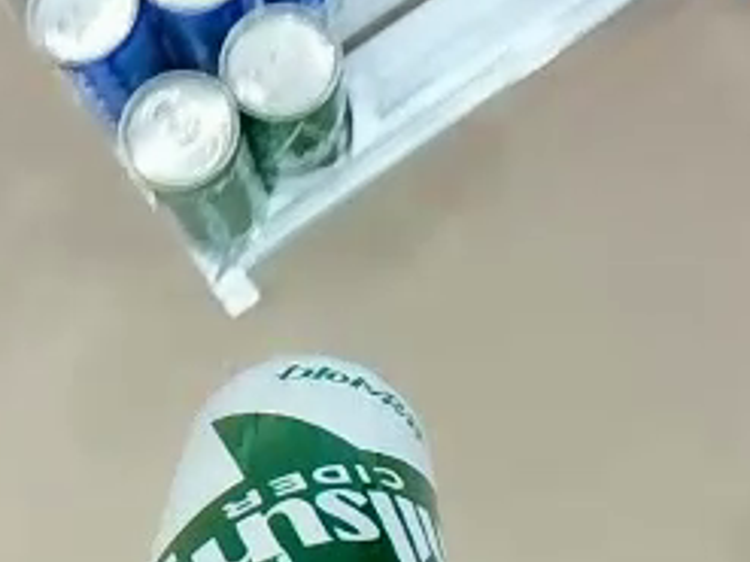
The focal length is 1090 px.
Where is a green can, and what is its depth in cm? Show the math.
Pixel: (277, 59)
Opposite edges: (241, 108), (340, 70)
Size in pixels = √((340 - 241)² + (108 - 70)²) = 106 px
Real size ≈ 4.5 cm
Distance from the camera = focal length · real size / size in pixels = 1090 · 4.5 / 106 = 46.3 cm
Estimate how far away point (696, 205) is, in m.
0.56
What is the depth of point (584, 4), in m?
0.57
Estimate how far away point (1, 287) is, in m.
0.60
